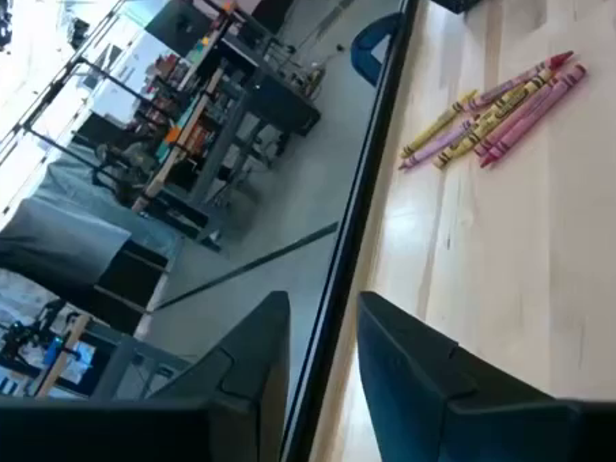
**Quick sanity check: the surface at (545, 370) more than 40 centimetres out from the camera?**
no

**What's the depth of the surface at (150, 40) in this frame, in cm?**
361.1

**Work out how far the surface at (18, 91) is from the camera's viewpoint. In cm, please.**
351.1

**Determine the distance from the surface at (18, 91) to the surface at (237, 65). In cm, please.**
183.6

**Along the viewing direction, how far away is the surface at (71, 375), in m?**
1.966

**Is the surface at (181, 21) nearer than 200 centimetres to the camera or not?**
no

